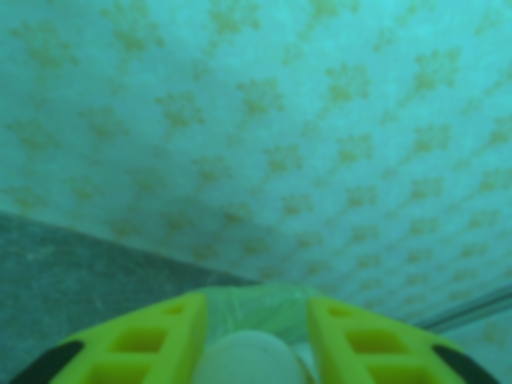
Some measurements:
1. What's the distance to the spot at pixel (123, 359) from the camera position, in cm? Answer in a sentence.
Along the camera's viewing axis, the spot at pixel (123, 359) is 6 cm out.
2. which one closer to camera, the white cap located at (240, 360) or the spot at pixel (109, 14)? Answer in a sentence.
Of the white cap located at (240, 360) and the spot at pixel (109, 14), the shallower in depth is the white cap located at (240, 360).
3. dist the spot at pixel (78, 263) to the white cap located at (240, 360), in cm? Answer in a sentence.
A straight line from the spot at pixel (78, 263) to the white cap located at (240, 360) would be 48 cm long.
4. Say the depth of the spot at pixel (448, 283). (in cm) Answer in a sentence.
The spot at pixel (448, 283) sits 67 cm from the camera.
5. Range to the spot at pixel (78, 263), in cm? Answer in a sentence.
The z-distance from the camera to the spot at pixel (78, 263) is 48 cm.
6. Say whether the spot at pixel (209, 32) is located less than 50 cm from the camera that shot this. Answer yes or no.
Yes.
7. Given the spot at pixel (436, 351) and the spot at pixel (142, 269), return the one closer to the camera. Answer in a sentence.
Of the spot at pixel (436, 351) and the spot at pixel (142, 269), the shallower in depth is the spot at pixel (436, 351).
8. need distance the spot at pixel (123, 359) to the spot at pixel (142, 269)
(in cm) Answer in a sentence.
Between the spot at pixel (123, 359) and the spot at pixel (142, 269), the distance is 50 cm.
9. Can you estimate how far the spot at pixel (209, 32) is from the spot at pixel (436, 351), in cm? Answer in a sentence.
The real-world distance between the spot at pixel (436, 351) and the spot at pixel (209, 32) is approximately 31 cm.
